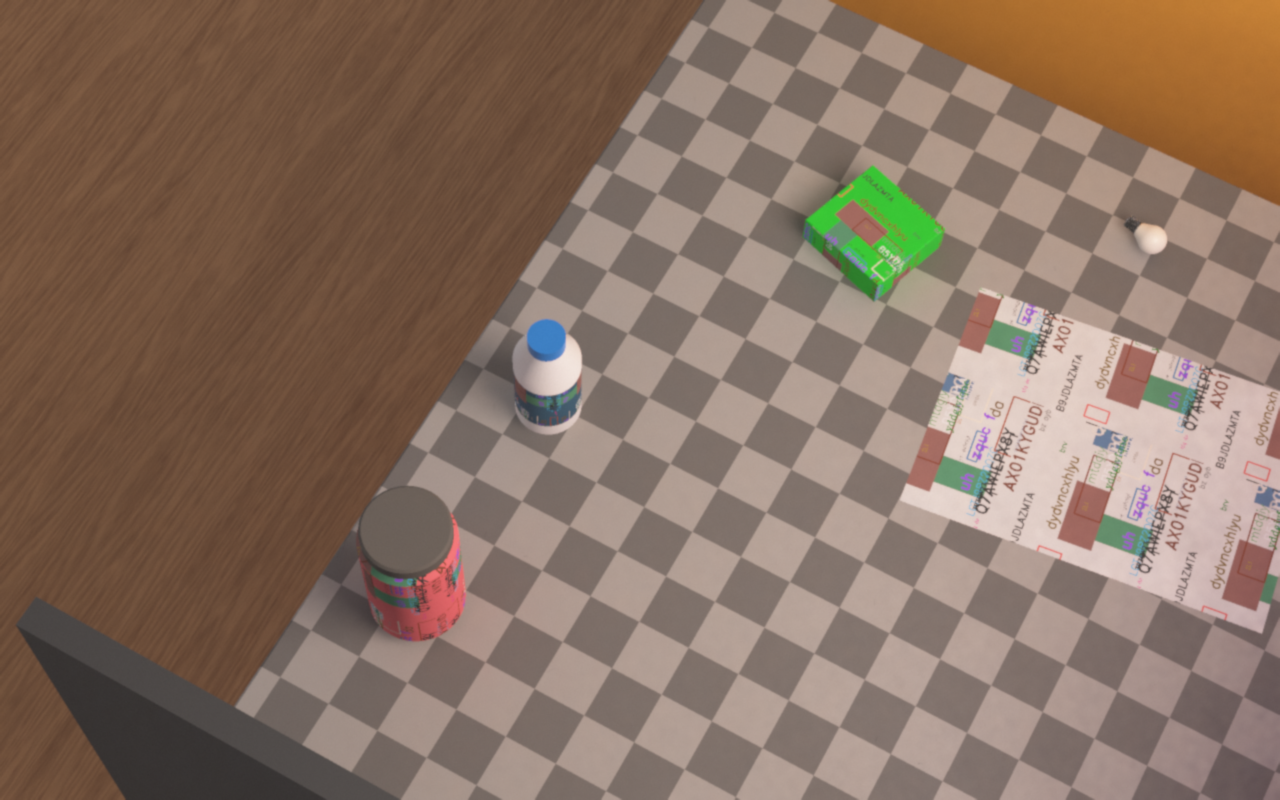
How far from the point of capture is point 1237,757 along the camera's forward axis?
170.5 cm

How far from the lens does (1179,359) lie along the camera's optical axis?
1855mm

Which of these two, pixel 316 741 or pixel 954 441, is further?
pixel 954 441

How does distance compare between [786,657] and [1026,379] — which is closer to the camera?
[786,657]

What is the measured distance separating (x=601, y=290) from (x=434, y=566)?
350mm

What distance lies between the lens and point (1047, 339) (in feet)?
6.11

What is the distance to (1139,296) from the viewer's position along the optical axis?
1.88 m

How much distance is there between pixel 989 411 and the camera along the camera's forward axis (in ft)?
6.00

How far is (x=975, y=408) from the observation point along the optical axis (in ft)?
6.01

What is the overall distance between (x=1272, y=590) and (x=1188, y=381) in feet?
0.62

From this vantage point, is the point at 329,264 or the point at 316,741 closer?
the point at 316,741

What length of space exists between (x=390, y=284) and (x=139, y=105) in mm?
435

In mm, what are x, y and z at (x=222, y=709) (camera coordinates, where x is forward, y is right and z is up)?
(1277, -236, -175)

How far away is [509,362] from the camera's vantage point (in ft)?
6.04

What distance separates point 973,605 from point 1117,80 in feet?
1.97

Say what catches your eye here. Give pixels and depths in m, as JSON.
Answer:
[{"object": "box", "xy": [873, 233], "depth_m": 1.868}, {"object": "jar", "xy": [411, 563], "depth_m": 1.610}]

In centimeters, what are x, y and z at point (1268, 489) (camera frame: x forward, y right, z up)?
(180.5, 50.3, -7.2)

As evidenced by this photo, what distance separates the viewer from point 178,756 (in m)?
1.37
